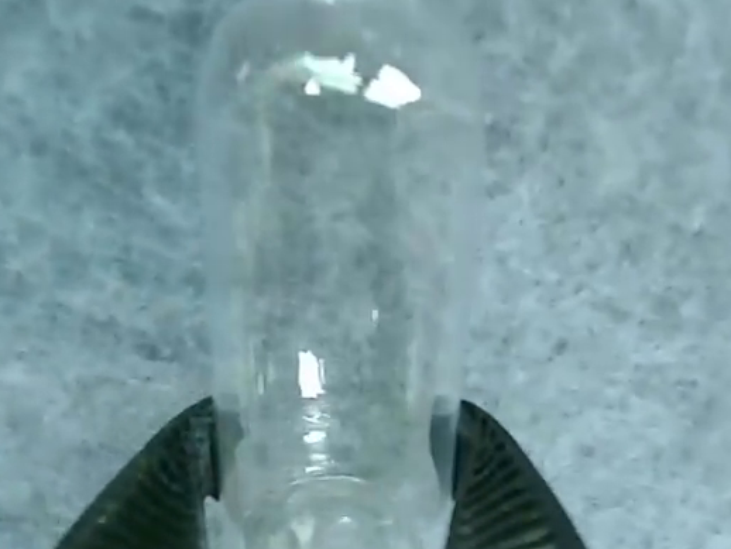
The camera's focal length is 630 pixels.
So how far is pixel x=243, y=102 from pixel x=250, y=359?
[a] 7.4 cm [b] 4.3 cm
[b] 4.3 cm
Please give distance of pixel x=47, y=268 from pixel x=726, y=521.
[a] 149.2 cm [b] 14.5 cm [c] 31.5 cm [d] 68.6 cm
[b] 14.5 cm
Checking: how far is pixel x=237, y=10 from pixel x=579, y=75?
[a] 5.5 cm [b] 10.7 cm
[a] 5.5 cm
